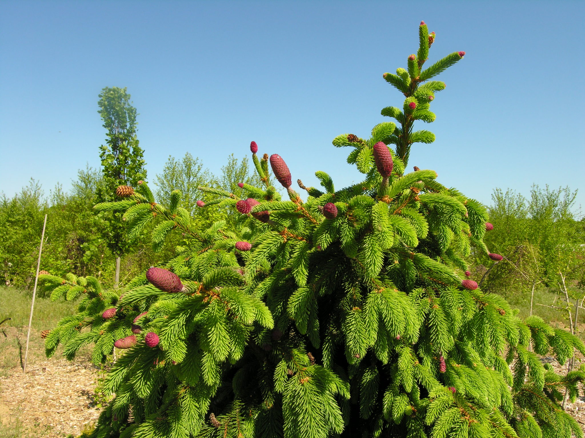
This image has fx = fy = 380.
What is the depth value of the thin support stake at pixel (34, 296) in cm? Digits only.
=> 456
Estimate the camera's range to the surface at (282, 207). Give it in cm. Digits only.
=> 153
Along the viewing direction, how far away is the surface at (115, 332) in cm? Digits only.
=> 194
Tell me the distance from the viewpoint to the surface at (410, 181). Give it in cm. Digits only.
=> 151
